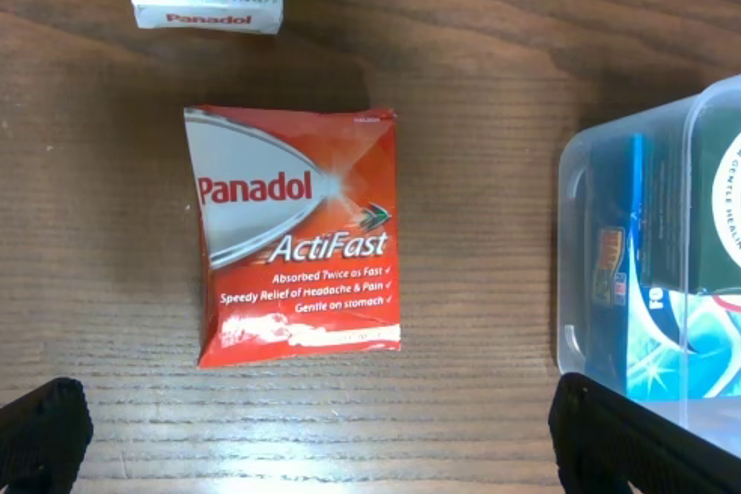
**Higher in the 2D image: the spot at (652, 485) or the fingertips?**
The fingertips

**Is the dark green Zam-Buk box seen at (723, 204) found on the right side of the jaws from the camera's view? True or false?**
True

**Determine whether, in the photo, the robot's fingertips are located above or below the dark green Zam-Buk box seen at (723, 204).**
Below

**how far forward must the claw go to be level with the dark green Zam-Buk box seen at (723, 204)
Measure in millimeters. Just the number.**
73

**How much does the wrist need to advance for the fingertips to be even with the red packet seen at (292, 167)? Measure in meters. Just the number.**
0.076

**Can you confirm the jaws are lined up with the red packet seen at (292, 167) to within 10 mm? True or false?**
False

